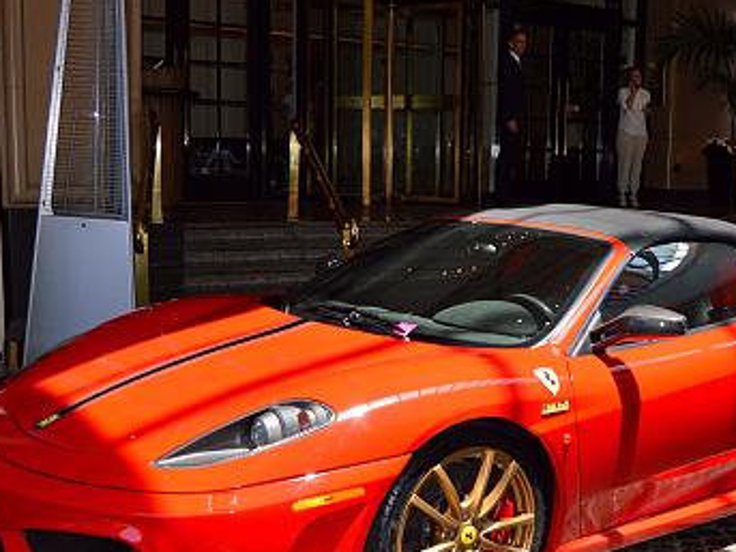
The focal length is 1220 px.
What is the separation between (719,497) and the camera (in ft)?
15.2

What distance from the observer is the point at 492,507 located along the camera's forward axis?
3.86 meters

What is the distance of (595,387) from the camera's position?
412cm

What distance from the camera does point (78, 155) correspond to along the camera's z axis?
7.28 metres

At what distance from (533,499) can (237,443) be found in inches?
41.0

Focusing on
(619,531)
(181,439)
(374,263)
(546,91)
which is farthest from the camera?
(546,91)

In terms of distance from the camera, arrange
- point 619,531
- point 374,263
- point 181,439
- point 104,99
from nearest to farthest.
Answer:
1. point 181,439
2. point 619,531
3. point 374,263
4. point 104,99

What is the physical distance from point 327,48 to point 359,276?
958 centimetres

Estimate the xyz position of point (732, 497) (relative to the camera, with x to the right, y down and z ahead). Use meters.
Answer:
(1.43, 0.86, 4.65)

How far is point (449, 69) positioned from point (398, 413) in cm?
1149

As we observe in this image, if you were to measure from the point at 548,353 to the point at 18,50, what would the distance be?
5.73 metres

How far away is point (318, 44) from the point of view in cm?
1417

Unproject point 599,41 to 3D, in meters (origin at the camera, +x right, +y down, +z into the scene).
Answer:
(3.27, -3.30, 17.25)

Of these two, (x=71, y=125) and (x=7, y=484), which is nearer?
(x=7, y=484)

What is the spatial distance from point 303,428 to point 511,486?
79 cm

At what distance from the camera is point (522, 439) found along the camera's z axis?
3.94m

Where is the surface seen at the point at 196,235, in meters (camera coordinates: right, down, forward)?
(-1.35, -0.32, 9.91)

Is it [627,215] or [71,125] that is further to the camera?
[71,125]

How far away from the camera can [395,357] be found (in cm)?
395

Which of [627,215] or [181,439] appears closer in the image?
[181,439]

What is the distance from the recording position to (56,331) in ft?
23.0

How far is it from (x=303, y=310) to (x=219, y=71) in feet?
29.5

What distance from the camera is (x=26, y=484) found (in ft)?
12.0
